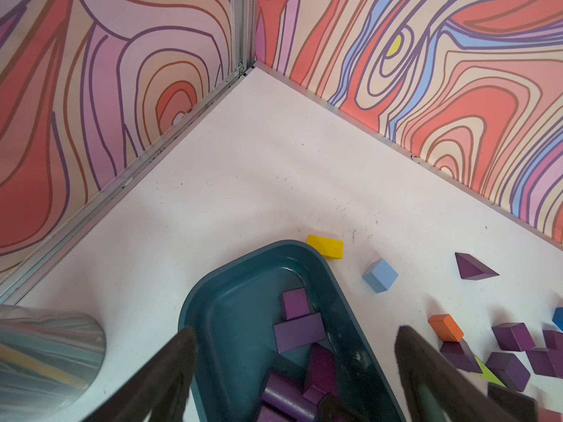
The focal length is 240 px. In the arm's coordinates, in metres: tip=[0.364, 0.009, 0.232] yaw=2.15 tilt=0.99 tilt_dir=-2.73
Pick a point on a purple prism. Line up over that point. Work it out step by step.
Purple prism: at (299, 331)
Going straight down, the gripper lands at: (249, 342)
Offset right in the picture ≈ 0.059 m
Offset up in the picture ≈ 0.010 m
Picture right, in the arm's axes = (cos(yaw), sin(yaw)) = (cos(2.15), sin(2.15)) = (-0.547, 0.837)
Picture up, in the arm's axes = (-sin(yaw), cos(yaw)) = (-0.837, -0.547)
Move = offset right × picture right + offset up × picture up = 0.059 × (-0.547, 0.837) + 0.010 × (-0.837, -0.547) = (-0.041, 0.044) m
Goal = tip + move = (0.364, 0.009) + (-0.041, 0.044) = (0.323, 0.053) m
Length of the move = √((-0.041)² + 0.044²) = 0.060 m
Lined up to begin with (within 0.02 m)? 0.060 ≥ 0.02, so no
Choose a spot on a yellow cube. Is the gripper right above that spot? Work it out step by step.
Yellow cube: at (330, 248)
Going straight down, the gripper lands at: (249, 342)
Offset right in the picture ≈ 0.104 m
Offset up in the picture ≈ 0.111 m
Picture right, in the arm's axes = (cos(yaw), sin(yaw)) = (cos(2.15), sin(2.15)) = (-0.547, 0.837)
Picture up, in the arm's axes = (-sin(yaw), cos(yaw)) = (-0.837, -0.547)
Move = offset right × picture right + offset up × picture up = 0.104 × (-0.547, 0.837) + 0.111 × (-0.837, -0.547) = (-0.150, 0.026) m
Goal = tip + move = (0.364, 0.009) + (-0.150, 0.026) = (0.214, 0.035) m
Length of the move = √((-0.150)² + 0.026²) = 0.152 m
Lined up (within 0.02 m)? 0.152 ≥ 0.02, so no
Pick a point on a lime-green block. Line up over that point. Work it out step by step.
Lime-green block: at (487, 374)
Going straight down, the gripper lands at: (249, 342)
Offset right in the picture ≈ 0.313 m
Offset up in the picture ≈ -0.035 m
Picture right, in the arm's axes = (cos(yaw), sin(yaw)) = (cos(2.15), sin(2.15)) = (-0.547, 0.837)
Picture up, in the arm's axes = (-sin(yaw), cos(yaw)) = (-0.837, -0.547)
Move = offset right × picture right + offset up × picture up = 0.313 × (-0.547, 0.837) + (-0.035) × (-0.837, -0.547) = (-0.142, 0.281) m
Goal = tip + move = (0.364, 0.009) + (-0.142, 0.281) = (0.222, 0.290) m
Length of the move = √((-0.142)² + 0.281²) = 0.315 m
Lined up to begin with (within 0.02 m)? 0.315 ≥ 0.02, so no
